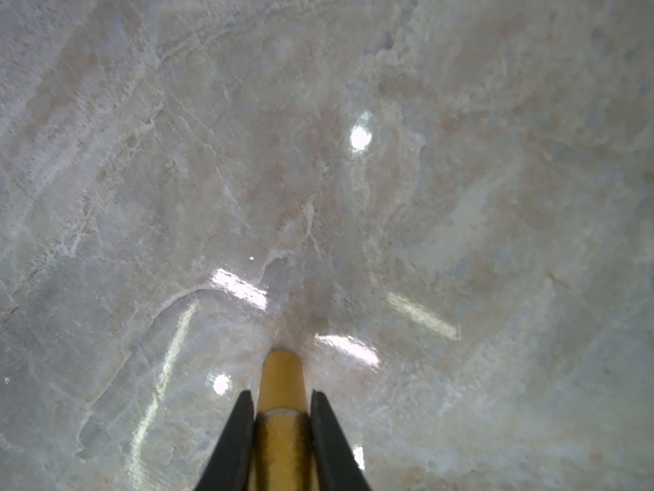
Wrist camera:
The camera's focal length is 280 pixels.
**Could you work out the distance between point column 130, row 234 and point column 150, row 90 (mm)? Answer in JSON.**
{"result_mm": 53}

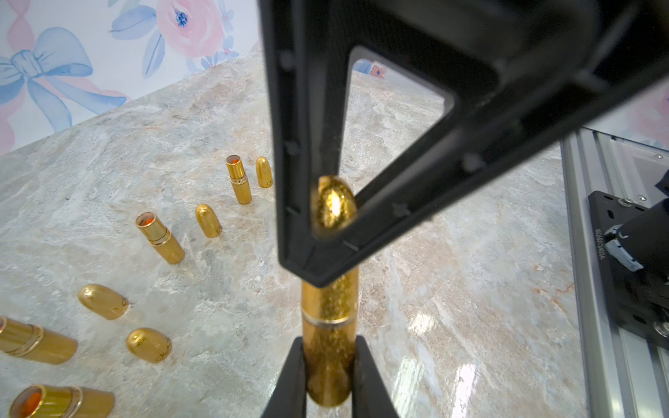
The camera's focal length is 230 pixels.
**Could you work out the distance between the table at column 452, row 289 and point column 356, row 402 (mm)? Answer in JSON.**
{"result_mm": 218}

